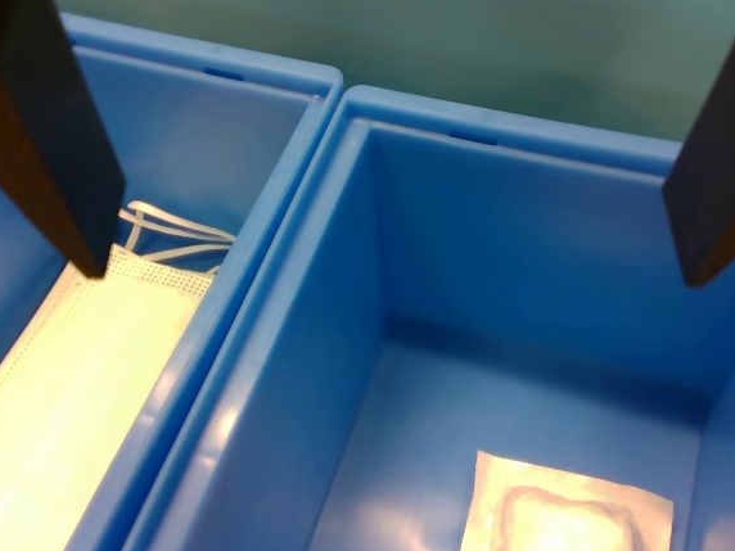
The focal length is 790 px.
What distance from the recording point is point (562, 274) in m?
0.276

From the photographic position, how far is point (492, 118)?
23.4cm

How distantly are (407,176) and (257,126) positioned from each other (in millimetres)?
58

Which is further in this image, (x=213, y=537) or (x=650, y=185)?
(x=650, y=185)

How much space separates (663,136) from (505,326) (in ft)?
0.546

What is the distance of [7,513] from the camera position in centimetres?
30.0

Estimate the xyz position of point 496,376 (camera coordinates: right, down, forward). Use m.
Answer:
(0.052, 0.041, 0.322)

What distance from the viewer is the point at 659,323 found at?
281mm

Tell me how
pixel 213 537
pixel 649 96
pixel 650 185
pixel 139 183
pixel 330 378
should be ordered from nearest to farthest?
pixel 213 537 < pixel 650 185 < pixel 330 378 < pixel 139 183 < pixel 649 96

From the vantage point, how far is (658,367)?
0.303m

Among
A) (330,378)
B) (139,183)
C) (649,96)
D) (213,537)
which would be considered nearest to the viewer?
(213,537)

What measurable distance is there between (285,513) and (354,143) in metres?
0.120

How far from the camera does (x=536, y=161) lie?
234 mm

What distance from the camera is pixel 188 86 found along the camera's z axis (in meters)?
0.273

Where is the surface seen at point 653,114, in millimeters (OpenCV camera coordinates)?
(145, -82, 406)

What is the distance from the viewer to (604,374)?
31.8 centimetres

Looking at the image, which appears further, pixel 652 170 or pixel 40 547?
pixel 40 547

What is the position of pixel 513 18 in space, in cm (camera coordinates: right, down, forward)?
(7.1, -12.5, 38.9)

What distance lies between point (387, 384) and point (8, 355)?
0.524 ft

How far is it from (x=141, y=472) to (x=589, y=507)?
15.5 cm

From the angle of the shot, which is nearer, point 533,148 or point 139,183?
point 533,148

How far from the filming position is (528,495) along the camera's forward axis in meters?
0.277

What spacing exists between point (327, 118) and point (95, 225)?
147 millimetres
